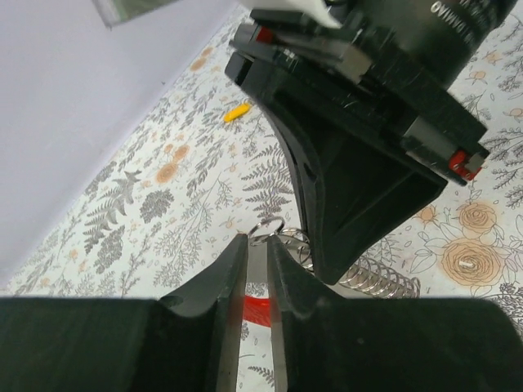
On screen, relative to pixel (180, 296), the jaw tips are higher.
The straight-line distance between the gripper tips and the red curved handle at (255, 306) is 7.8 centimeters.
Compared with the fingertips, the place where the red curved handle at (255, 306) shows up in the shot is lower.
